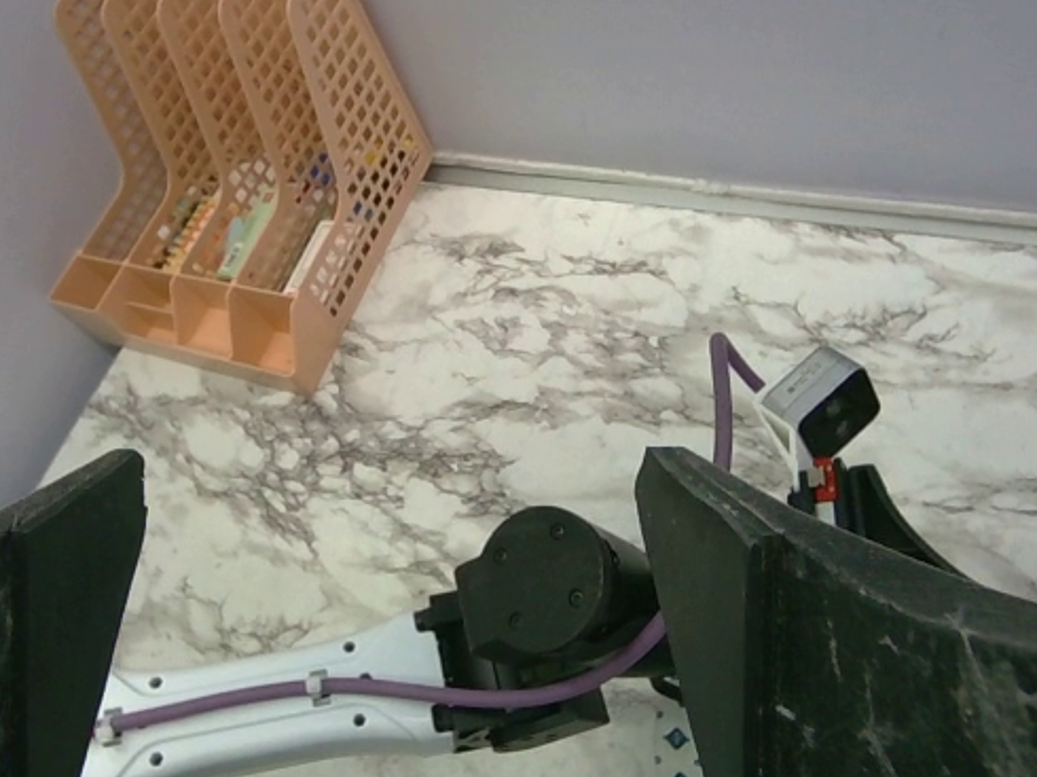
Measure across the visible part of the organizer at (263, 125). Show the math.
Real size ≈ 36.1 cm
Opposite edges: (121, 164), (426, 168)
Size in the image = √((426 − 121)² + (168 − 164)²) = 305 px
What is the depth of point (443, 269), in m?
0.85
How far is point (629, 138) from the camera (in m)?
0.79
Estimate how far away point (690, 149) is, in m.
0.77
